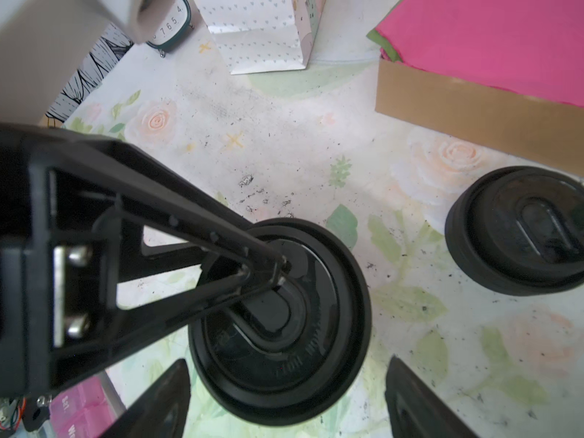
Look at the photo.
Q1. Estimate, in the real 3D scene, the distance from point (349, 202) to point (55, 368). No need to be exact.
A1. 22cm

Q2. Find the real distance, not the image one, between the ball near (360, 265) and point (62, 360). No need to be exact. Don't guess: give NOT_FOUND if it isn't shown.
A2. NOT_FOUND

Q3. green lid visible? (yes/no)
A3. no

Q4. Point to a round black plastic lid. Don't guess: give NOT_FOUND if it isn't shown.
A4. (326, 303)

